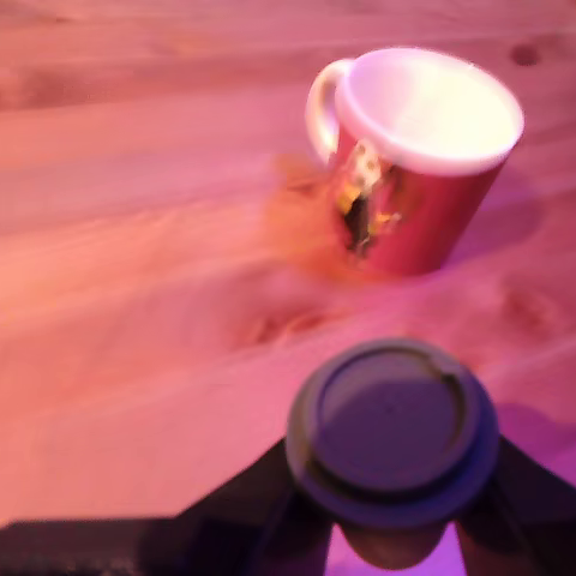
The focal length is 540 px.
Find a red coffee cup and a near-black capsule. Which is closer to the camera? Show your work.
Red coffee cup: at (418, 156), depth: about 21.4 cm
Near-black capsule: at (391, 430), depth: about 8.5 cm
Depths: 8.5 < 21.4
Closer to the camera: near-black capsule
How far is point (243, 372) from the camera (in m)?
0.229
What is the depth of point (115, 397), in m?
0.212
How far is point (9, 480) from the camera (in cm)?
18.7
